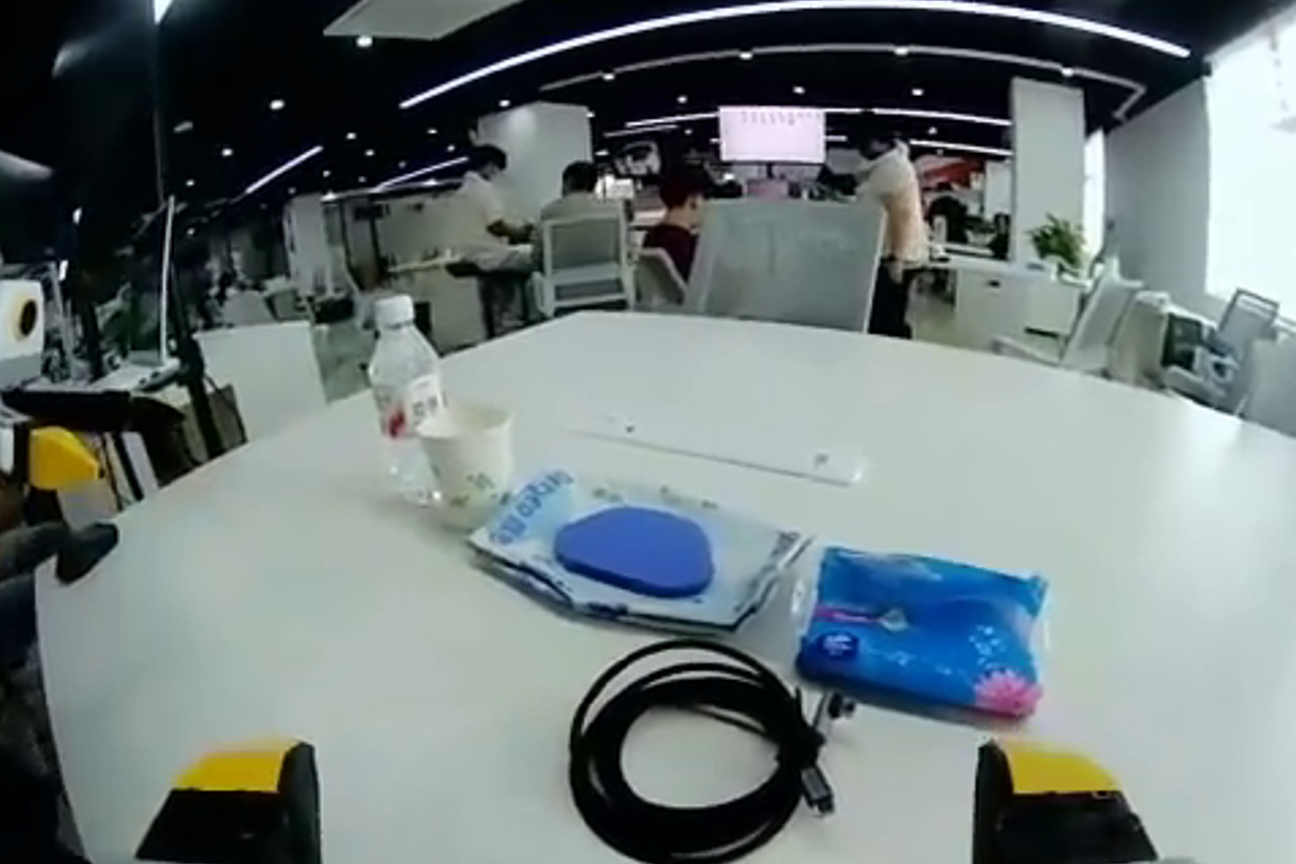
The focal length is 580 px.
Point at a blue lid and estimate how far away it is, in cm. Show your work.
Location: (628, 547)
Endpoints: (558, 533), (713, 564)
Span in the image = sqrt((713 - 558)**2 + (564 - 533)**2) = 158 px
Actual span ~ 11.0 cm
Distance = focal length * actual span / span in the image = 580 * 11.0 / 158 = 40.4 cm
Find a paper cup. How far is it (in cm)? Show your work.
Location: (465, 438)
Endpoints: (432, 469), (511, 463)
Span in the image = sqrt((511 - 432)**2 + (469 - 463)**2) = 79 px
Actual span ~ 6.0 cm
Distance = focal length * actual span / span in the image = 580 * 6.0 / 79 = 44.1 cm
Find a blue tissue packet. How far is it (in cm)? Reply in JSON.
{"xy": [930, 628], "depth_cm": 27.2}
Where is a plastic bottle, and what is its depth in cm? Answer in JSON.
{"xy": [406, 365], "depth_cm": 44.1}
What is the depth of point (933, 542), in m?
0.387
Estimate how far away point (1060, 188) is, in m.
3.415
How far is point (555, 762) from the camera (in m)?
0.250
